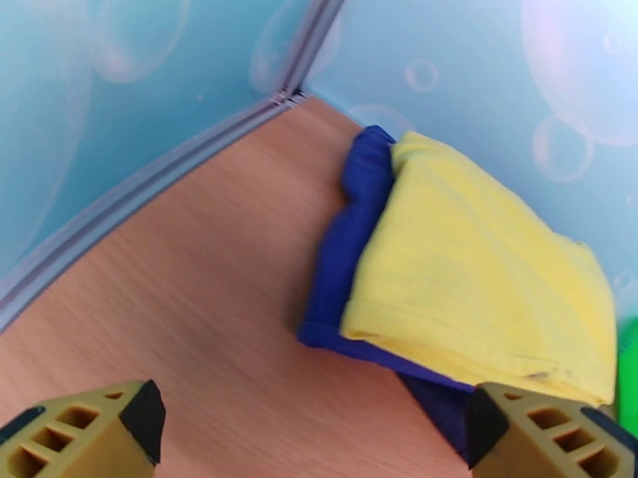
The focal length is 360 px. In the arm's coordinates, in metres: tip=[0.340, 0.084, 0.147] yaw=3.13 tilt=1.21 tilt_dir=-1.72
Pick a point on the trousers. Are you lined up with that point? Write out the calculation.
Trousers: at (481, 282)
Going straight down, the gripper lands at: (242, 450)
Offset right in the picture ≈ 0.166 m
Offset up in the picture ≈ 0.121 m
Picture right, in the arm's axes = (cos(yaw), sin(yaw)) = (cos(3.13), sin(3.13)) = (-1.000, 0.012)
Picture up, in the arm's axes = (-sin(yaw), cos(yaw)) = (-0.012, -1.000)
Move = offset right × picture right + offset up × picture up = 0.166 × (-1.000, 0.012) + 0.121 × (-0.012, -1.000) = (-0.167, -0.119) m
Target = tip + move = (0.340, 0.084) + (-0.167, -0.119) = (0.173, -0.035) m
Length of the move = √((-0.167)² + (-0.119)²) = 0.205 m
Lined up (within 0.02 m)? 0.205 ≥ 0.02, so no
